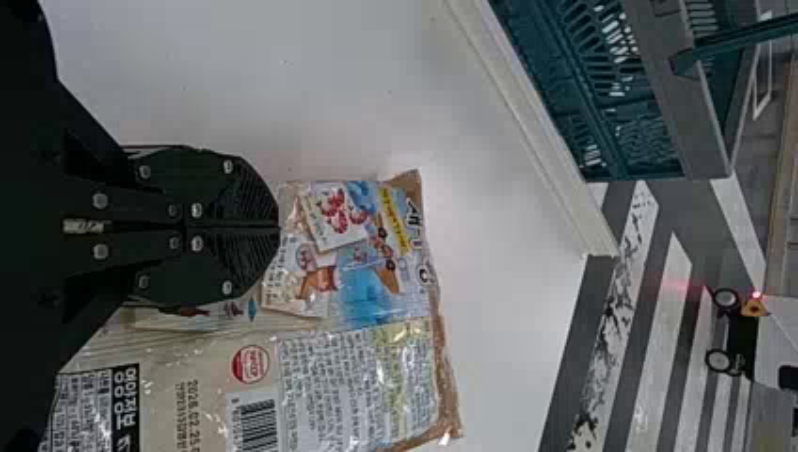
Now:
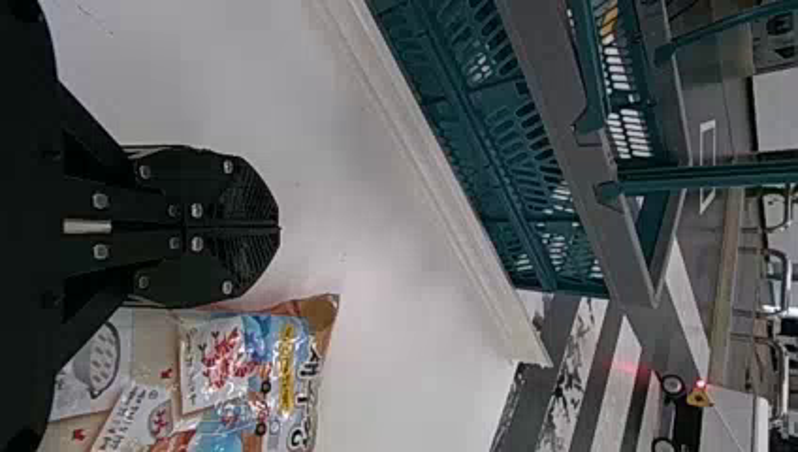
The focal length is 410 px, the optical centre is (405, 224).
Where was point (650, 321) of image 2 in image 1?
[702, 234]
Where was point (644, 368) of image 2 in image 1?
[695, 285]
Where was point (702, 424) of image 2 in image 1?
[759, 334]
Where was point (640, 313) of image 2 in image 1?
[692, 227]
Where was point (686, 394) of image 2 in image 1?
[740, 306]
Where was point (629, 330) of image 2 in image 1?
[678, 248]
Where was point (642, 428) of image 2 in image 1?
[695, 341]
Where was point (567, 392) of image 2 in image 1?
[617, 311]
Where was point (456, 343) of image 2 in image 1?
[532, 238]
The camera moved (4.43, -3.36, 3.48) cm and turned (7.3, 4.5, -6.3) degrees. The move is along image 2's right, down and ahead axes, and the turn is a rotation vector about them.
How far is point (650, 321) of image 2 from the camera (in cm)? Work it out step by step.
Same point in image 1: (702, 234)
Lens distortion: small
Without the rotation = (702, 234) rotated by (-7.3, -4.5, 6.3) degrees = (654, 315)
Shift in y = 315 - 321 = -6 px, too small to triangulate
Depth by eye ≈ 341.5 cm
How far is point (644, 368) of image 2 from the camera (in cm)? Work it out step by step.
Same point in image 1: (695, 285)
Lens distortion: small
Without the rotation = (695, 285) rotated by (-7.3, -4.5, 6.3) degrees = (646, 365)
Shift in y = 365 - 368 = -3 px, too small to triangulate
Depth by eye ≈ 330.1 cm
